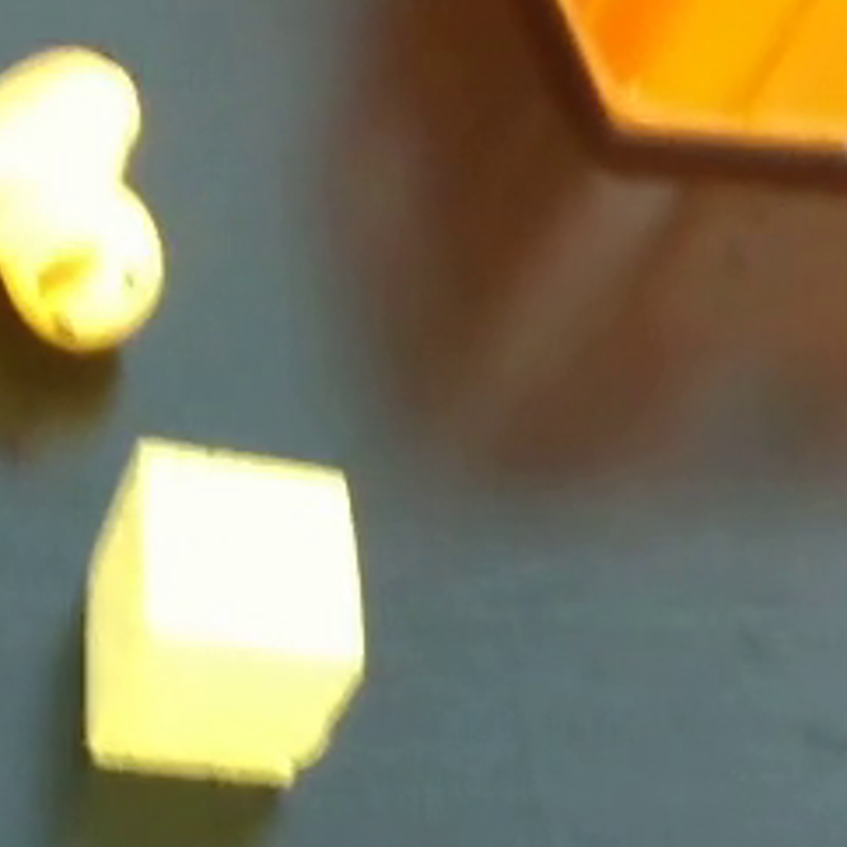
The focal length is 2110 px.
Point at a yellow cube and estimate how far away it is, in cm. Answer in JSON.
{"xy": [225, 582], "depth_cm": 33.5}
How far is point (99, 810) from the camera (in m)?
0.344
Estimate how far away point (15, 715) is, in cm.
35.1
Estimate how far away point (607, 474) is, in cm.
44.0
